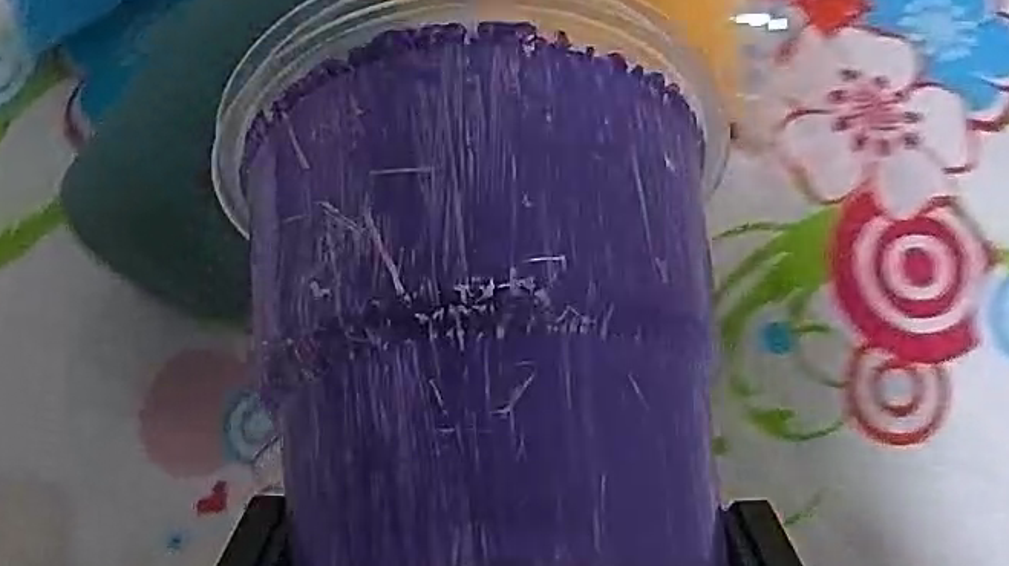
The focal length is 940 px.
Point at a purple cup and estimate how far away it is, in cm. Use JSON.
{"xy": [478, 352], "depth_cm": 9.5}
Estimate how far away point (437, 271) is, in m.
0.097
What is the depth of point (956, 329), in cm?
24.6
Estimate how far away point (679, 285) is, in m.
0.105
